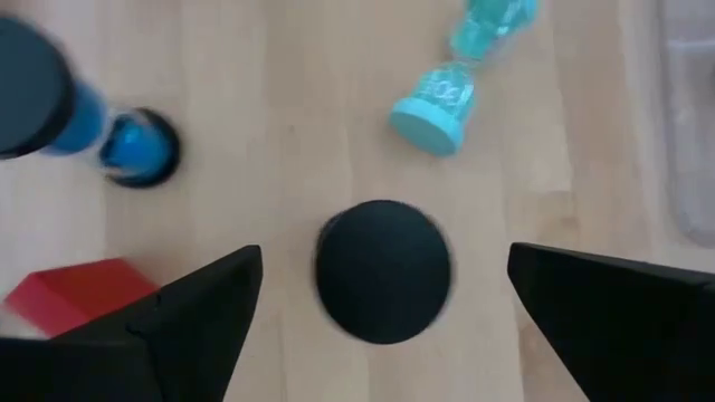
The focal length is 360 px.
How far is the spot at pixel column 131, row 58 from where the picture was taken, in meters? 0.211m
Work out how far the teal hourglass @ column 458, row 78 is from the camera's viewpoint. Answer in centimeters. 19.4cm
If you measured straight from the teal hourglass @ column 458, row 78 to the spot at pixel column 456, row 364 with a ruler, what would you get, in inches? 6.4in
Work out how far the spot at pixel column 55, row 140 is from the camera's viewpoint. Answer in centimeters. 11.8cm
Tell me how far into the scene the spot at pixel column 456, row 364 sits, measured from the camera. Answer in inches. 8.4in
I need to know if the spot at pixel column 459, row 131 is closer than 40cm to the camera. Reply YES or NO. YES
